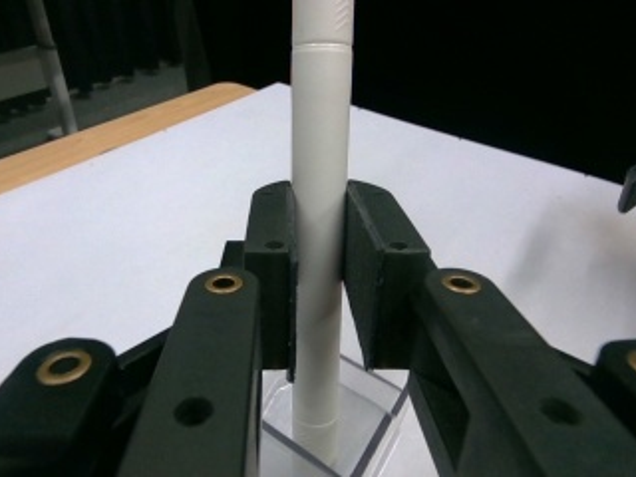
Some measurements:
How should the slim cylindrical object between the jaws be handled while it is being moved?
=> Keep it upright and hold it firmly without squeezing too hard.
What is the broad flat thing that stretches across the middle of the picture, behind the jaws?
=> A tabletop with a white surface
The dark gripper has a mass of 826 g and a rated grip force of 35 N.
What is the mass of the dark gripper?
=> The dark gripper has a mass of 826 g.
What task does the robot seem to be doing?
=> Placing or lifting a white stick in a clear container
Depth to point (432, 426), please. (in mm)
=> 76 mm
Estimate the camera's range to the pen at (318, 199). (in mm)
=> 110 mm
